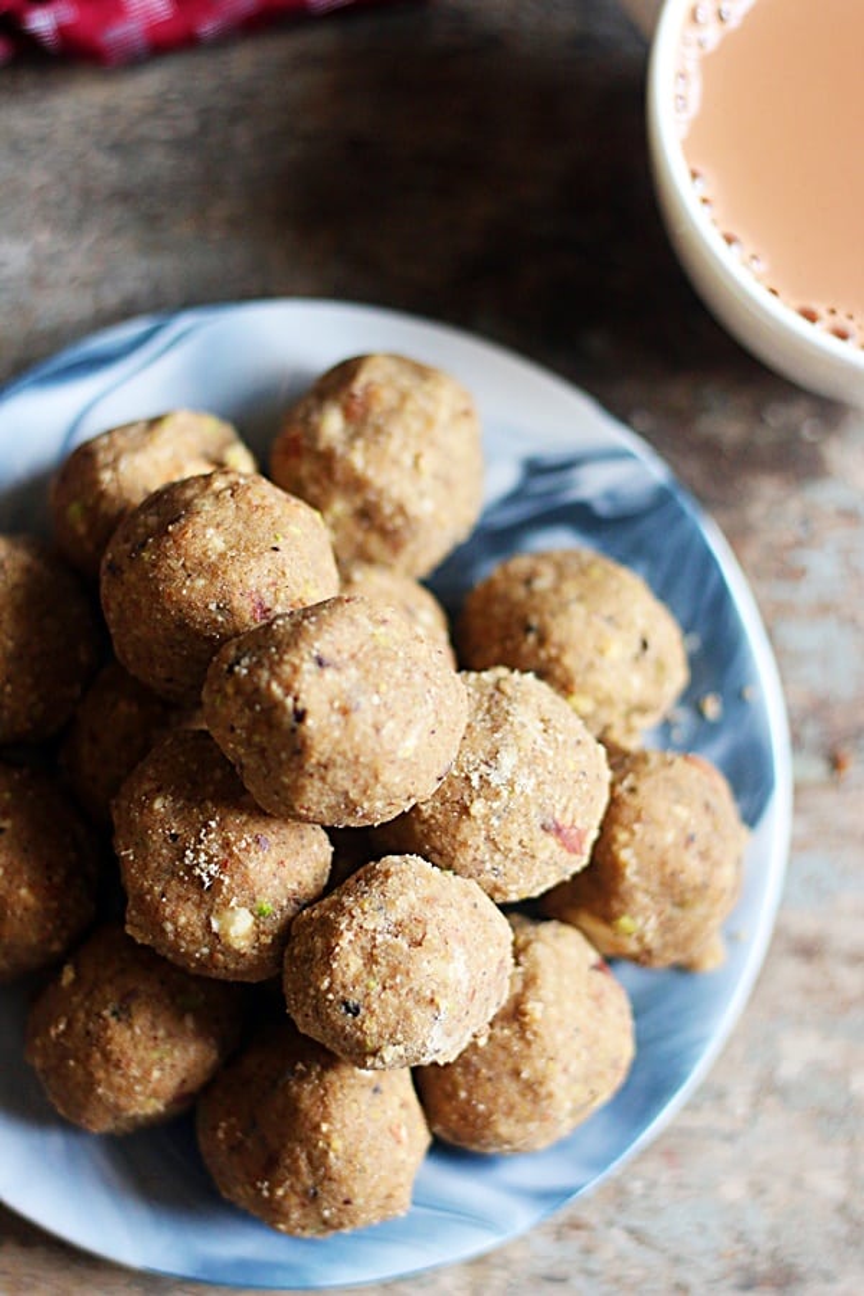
Width of the round ladoo ball at pixel (336, 712) greater than 2 cm? True or false? Answer: True
